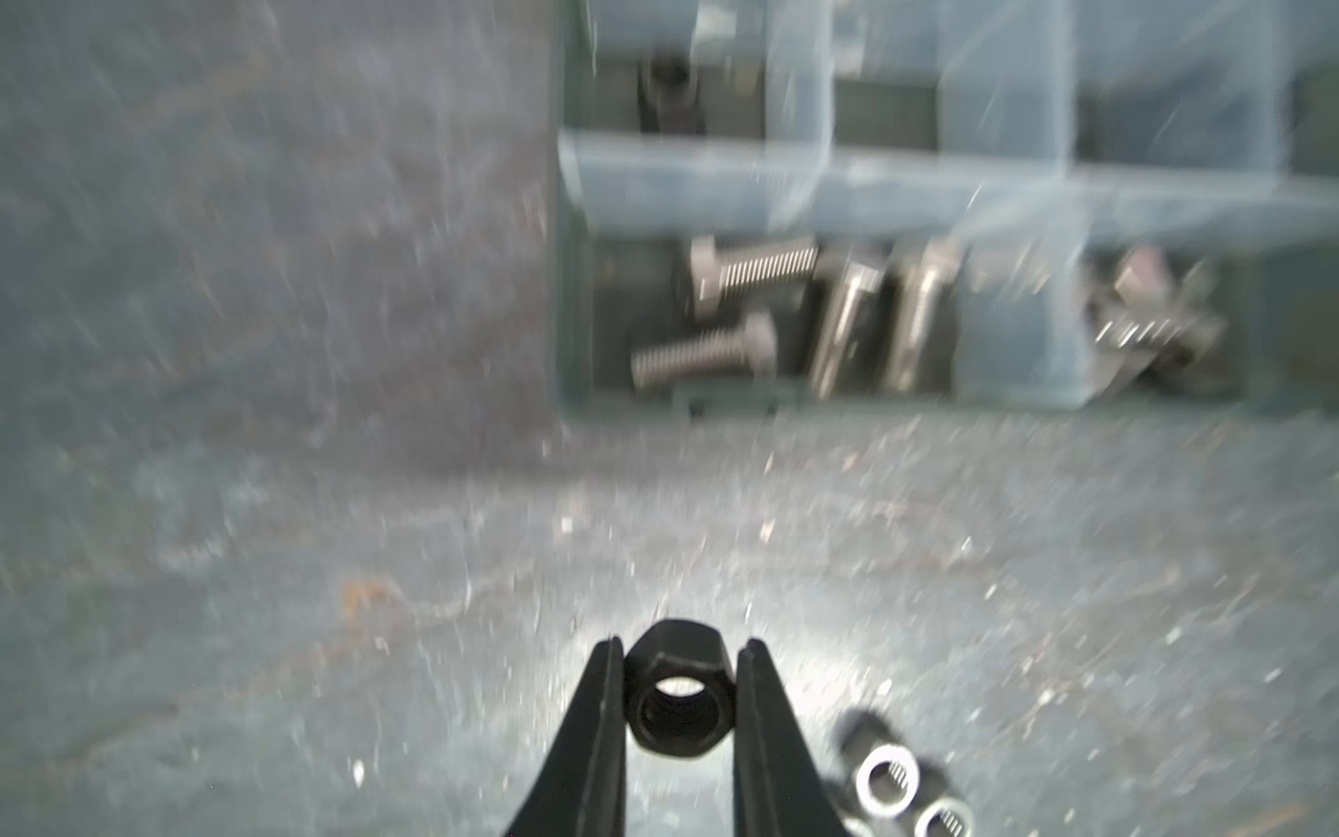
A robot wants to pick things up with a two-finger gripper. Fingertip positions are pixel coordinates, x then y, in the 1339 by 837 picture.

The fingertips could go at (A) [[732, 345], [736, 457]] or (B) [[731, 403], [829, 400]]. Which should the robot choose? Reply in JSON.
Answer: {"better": "A", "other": "too_narrow"}

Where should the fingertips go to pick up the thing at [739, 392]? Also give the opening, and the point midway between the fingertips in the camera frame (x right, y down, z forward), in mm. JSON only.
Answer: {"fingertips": [[732, 355], [736, 446]], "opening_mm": 30, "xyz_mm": [20, -1, 164]}

